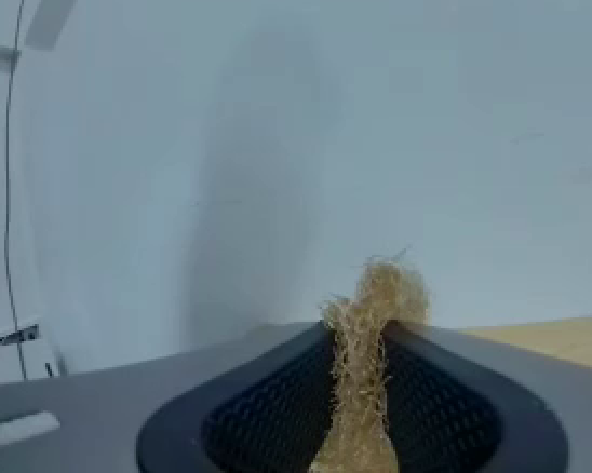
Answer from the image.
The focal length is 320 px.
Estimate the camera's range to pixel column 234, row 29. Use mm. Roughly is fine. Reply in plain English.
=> 542 millimeters.
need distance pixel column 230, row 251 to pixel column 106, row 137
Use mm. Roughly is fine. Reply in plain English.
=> That's roughly 437 millimeters.
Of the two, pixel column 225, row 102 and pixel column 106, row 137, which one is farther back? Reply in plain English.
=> Pixel column 106, row 137 is deeper.
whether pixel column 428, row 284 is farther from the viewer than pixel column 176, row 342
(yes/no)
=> no
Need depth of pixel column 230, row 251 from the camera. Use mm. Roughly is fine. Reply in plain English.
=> That's 647 millimeters.
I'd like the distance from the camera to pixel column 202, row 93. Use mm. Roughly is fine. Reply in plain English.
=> Roughly 601 millimeters.
